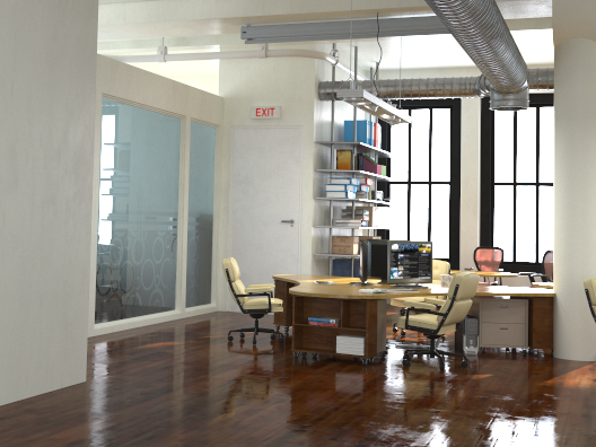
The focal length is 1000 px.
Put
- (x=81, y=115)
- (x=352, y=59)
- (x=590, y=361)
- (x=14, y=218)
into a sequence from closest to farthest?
(x=14, y=218), (x=81, y=115), (x=590, y=361), (x=352, y=59)

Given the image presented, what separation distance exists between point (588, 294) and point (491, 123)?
29.5 ft

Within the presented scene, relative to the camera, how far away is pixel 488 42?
413 inches

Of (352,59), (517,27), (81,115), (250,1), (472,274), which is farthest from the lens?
(352,59)

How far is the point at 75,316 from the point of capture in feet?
28.5

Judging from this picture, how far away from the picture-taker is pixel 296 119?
1612 cm

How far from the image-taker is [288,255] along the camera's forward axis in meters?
16.2

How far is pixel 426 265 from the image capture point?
495 inches

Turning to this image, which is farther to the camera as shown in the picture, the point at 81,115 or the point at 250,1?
the point at 250,1

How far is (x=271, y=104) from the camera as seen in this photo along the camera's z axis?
1624 centimetres

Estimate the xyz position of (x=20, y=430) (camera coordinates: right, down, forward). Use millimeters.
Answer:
(-1890, 1419, 6754)

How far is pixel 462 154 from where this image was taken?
1908 cm

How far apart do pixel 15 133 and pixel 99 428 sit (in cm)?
238

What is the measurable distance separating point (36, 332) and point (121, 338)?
419cm

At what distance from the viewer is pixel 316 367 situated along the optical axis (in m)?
10.5

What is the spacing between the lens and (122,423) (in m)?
7.18

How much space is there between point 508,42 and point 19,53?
5812mm

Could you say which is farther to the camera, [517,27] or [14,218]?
[517,27]

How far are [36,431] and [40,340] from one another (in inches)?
58.0

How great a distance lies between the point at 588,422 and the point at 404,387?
69.7 inches

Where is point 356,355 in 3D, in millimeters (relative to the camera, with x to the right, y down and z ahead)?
(587, 1379, 10897)

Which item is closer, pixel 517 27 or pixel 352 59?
pixel 517 27

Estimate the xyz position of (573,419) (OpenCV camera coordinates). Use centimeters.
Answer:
(212, 152, 836)
